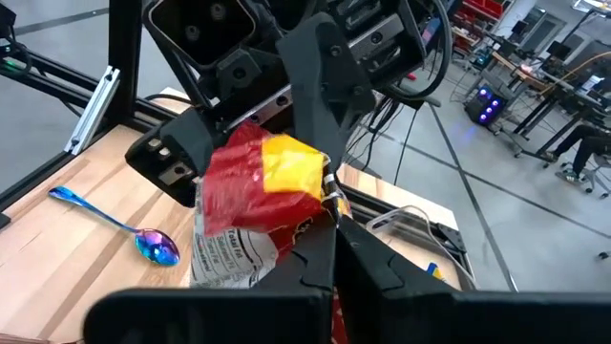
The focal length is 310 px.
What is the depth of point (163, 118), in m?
0.608
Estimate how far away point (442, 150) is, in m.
3.472
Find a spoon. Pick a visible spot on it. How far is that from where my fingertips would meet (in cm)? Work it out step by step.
Where the fingertips would meet: pixel (335, 226), depth ≈ 10.9 cm
Spoon: pixel (156, 245), depth ≈ 41.2 cm
Forward = object depth - fingertip depth = 41.2 - 10.9 = 30.3 cm
Right of the fingertips ≈ -21.1 cm
Down from the fingertips ≈ 7.7 cm
Total distance = sqrt(forward^2 + right^2 + down^2) = sqrt(30.3^2 + (-21.1)^2 + 7.7^2) = 37.7 cm
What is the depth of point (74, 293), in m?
0.348
